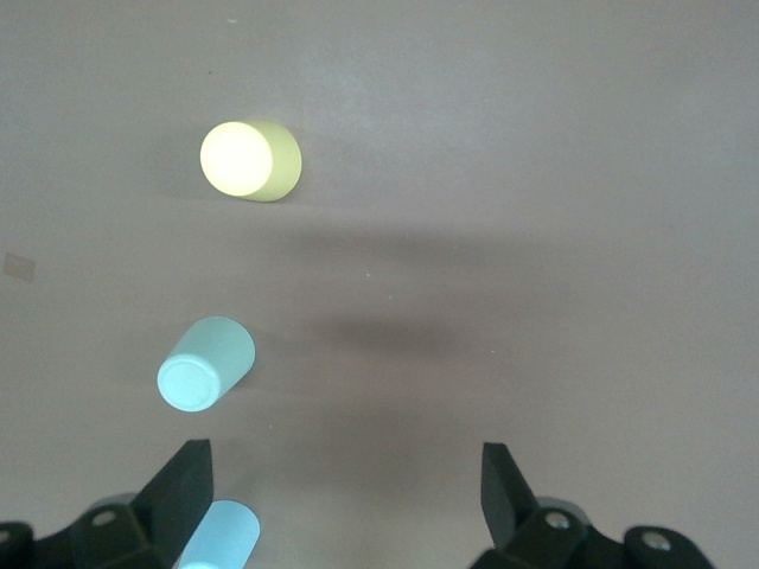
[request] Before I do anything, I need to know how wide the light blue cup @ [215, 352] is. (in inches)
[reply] That'd be about 2.5 inches.
